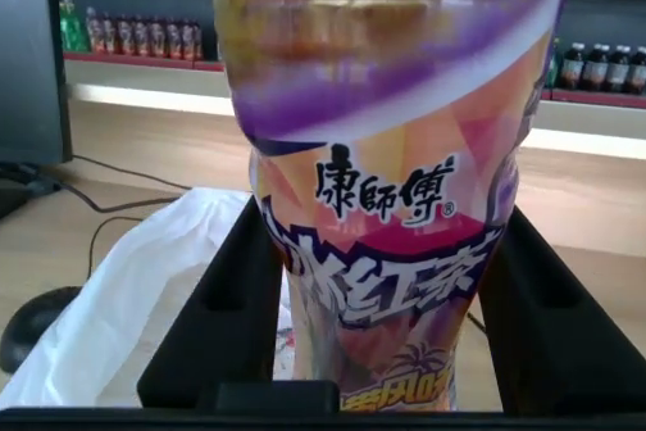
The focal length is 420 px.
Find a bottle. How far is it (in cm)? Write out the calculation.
Location: (619, 59)
Endpoints: (612, 91), (623, 45)
Size in pixels = √((623 − 612)² + (91 − 45)²) = 47 px
Physical size ≈ 17.4 cm
Distance = focal length × physical size / size in pixels = 420 × 17.4 / 47 = 155.5 cm
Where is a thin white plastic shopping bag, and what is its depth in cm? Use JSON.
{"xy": [81, 368], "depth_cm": 26.4}
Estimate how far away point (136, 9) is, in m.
1.858
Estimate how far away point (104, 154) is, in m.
0.609
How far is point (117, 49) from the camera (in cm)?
171.4
